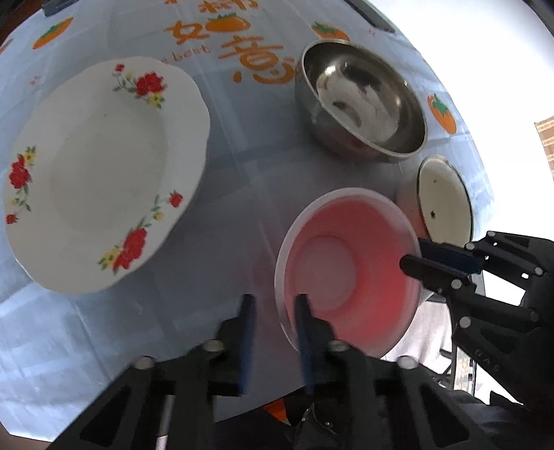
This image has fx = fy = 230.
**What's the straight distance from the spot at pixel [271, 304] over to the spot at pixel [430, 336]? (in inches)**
That's roughly 62.1 inches.

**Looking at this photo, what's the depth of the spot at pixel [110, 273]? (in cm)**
The camera is 10.3 centimeters from the spot at pixel [110, 273].

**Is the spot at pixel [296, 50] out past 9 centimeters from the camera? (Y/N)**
Y

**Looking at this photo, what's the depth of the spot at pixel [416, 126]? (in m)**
Estimated at 0.175 meters.

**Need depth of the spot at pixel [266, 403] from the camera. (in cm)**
Depth: 15.1 centimeters.

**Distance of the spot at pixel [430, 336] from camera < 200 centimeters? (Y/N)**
Y

